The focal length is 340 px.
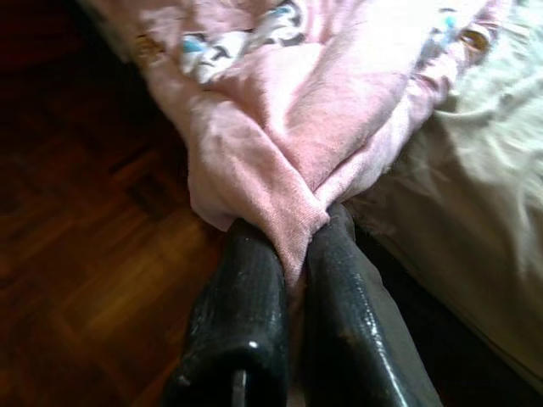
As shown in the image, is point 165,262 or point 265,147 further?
point 165,262

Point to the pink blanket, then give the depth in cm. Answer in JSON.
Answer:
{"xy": [280, 153], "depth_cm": 7.8}

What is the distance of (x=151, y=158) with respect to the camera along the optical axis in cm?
93.3

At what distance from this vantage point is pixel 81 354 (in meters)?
0.793

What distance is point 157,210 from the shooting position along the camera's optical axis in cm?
88.1

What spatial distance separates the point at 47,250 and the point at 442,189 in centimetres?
88.5

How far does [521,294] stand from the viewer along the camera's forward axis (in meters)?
0.421

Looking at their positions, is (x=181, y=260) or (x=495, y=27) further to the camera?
(x=181, y=260)

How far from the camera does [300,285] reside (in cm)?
6.5

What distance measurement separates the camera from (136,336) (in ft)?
2.625

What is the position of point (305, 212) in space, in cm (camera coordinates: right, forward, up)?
(0.8, 6.9, -0.2)

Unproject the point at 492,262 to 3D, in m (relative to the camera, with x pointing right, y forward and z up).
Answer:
(0.284, 0.423, -0.078)

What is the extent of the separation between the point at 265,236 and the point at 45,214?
980mm

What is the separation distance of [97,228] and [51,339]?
0.904 ft

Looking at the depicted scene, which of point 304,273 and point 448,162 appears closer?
point 304,273

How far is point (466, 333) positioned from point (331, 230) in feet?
2.059

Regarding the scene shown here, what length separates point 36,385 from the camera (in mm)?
780

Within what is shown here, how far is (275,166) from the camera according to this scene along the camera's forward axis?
75mm
